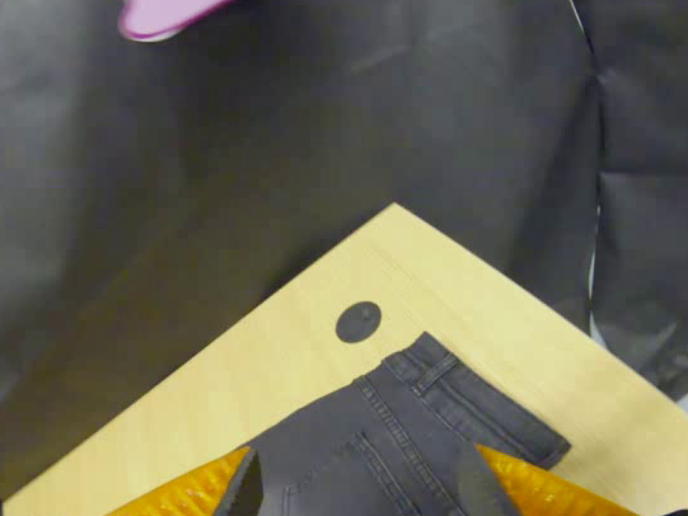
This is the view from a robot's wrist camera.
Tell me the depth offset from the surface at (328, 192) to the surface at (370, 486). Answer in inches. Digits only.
-8.9
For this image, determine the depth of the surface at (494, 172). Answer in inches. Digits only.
21.2
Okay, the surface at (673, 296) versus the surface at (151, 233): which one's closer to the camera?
surface at (151, 233)
